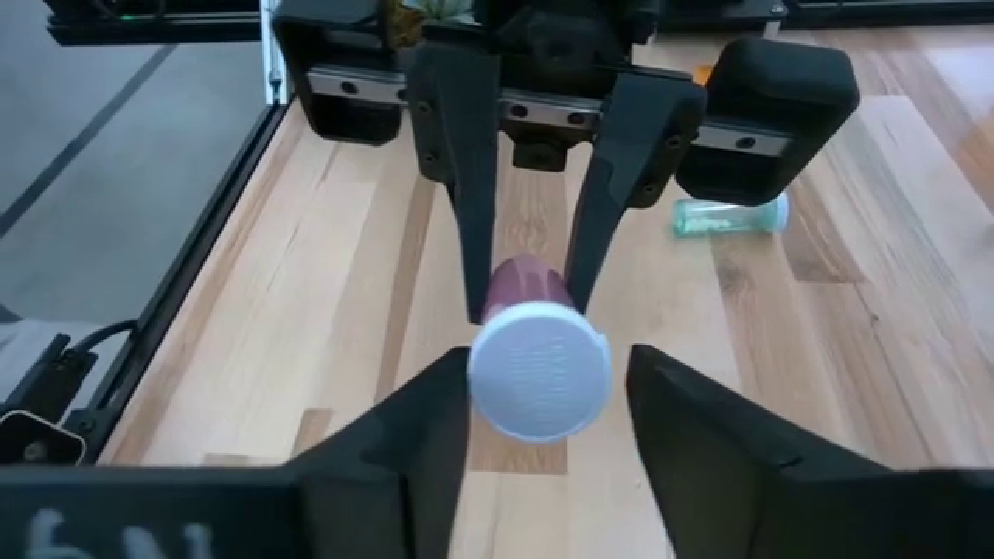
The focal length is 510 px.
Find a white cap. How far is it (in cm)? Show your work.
Pixel: (539, 354)
Edge pixels: (469, 371), (611, 371)
Apparent size = 611 - 469 = 142 px
Physical size ≈ 2.5 cm
Depth = focal length · physical size / apparent size = 510 · 2.5 / 142 = 9.0 cm
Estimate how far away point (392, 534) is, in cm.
5.8
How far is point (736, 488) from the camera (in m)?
0.06
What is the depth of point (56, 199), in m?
1.65
